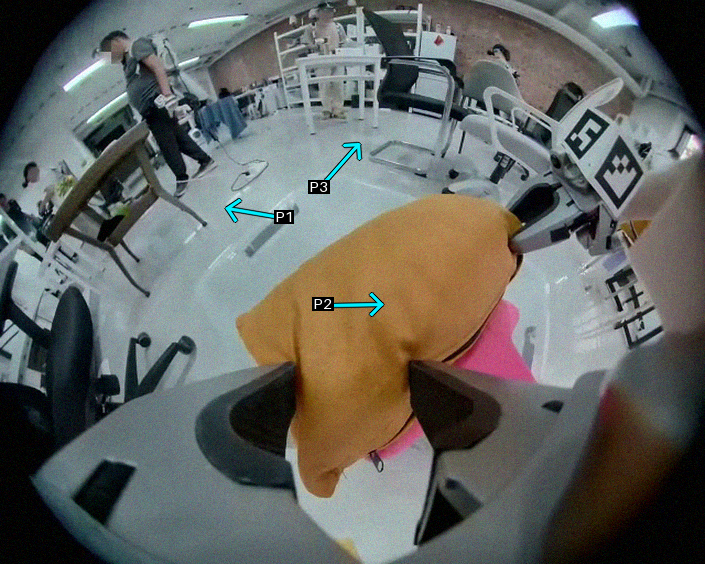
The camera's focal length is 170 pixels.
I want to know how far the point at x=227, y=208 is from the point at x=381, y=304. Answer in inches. About 46.6 inches.
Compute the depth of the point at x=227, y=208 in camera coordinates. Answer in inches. About 32.6 inches.
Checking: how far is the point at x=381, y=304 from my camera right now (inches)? About 2.7 inches.
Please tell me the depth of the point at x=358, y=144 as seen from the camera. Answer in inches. About 47.2 inches.
